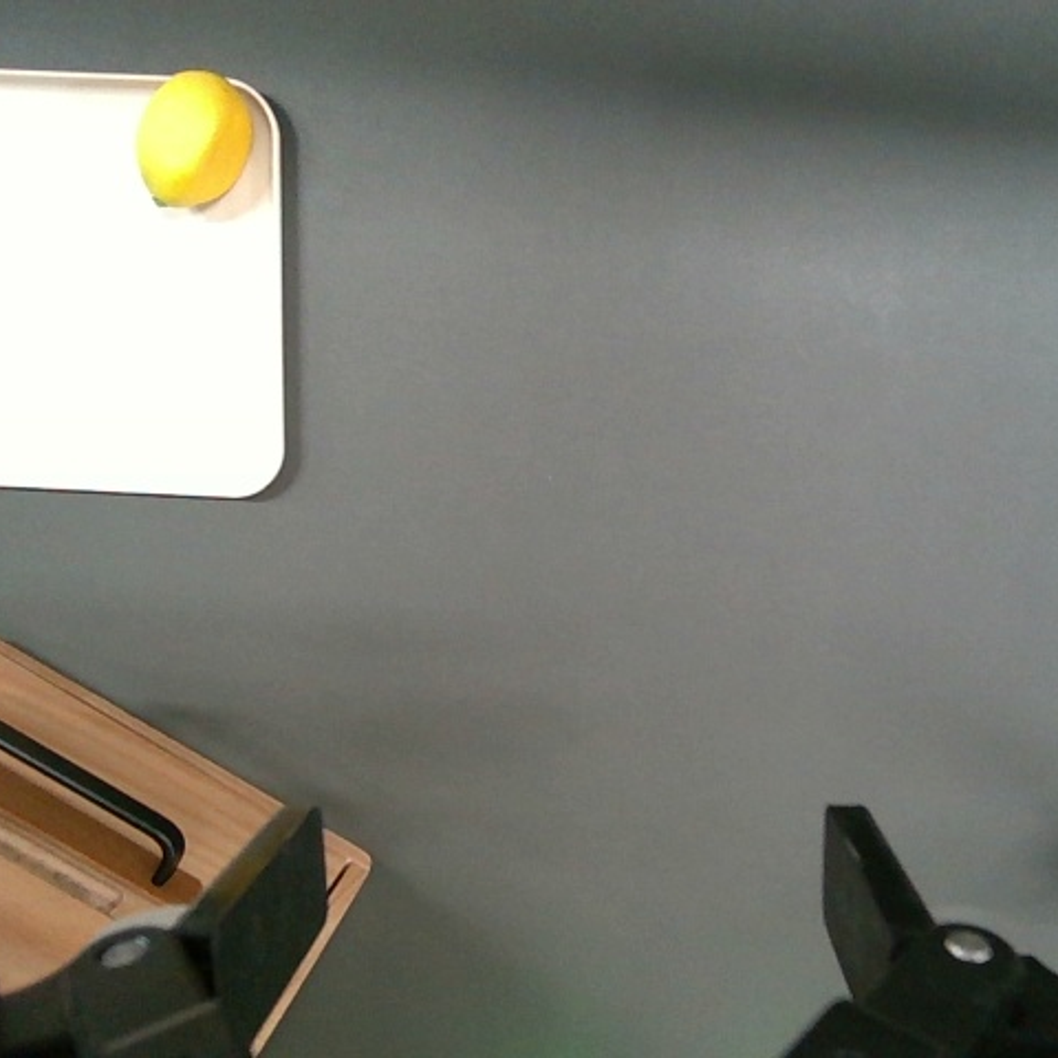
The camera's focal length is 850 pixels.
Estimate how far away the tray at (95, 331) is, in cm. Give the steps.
True size ≈ 26.3 cm
Edges: (93, 76), (93, 490)
Apparent size = 490 − 76 = 414 px
Depth = focal length × true size ÷ apparent size = 850 × 26.3 ÷ 414 = 54.0 cm
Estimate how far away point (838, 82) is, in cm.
52.4
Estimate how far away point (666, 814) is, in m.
0.60
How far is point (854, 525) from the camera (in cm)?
56.9
